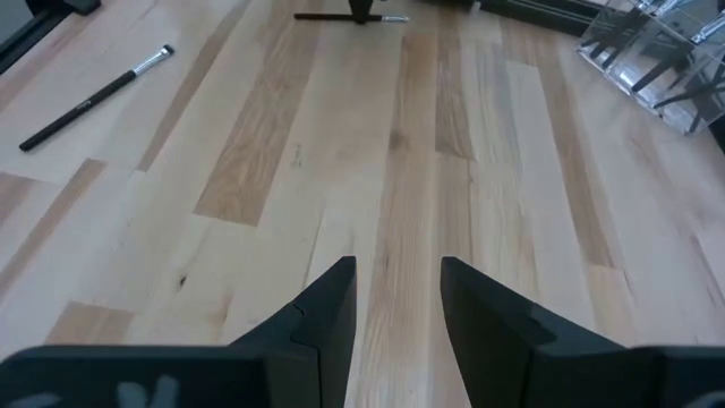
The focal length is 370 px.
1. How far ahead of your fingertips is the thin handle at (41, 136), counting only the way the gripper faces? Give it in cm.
16.8 centimetres.
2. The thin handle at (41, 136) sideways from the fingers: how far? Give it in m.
Left by 0.244 metres.
